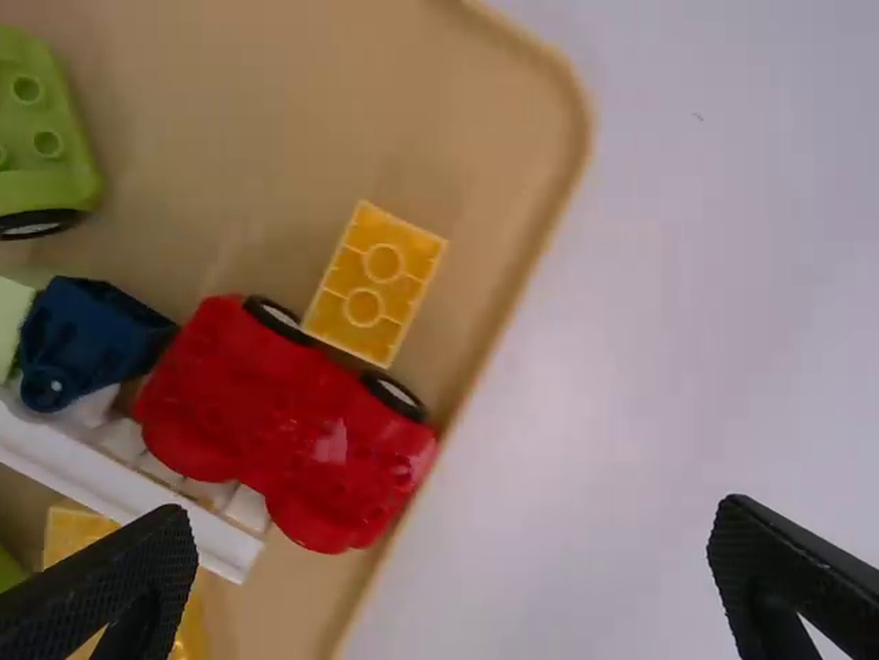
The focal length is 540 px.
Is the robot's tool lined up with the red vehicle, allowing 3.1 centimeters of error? No.
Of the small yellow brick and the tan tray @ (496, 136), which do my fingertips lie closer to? Measured against the small yellow brick and the tan tray, the gripper tips sit closer to the small yellow brick.
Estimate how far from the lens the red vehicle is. The red vehicle sits 17.8 centimeters from the camera.
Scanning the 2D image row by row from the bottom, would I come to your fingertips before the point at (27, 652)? No.
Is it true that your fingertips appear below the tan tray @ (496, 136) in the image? Yes.
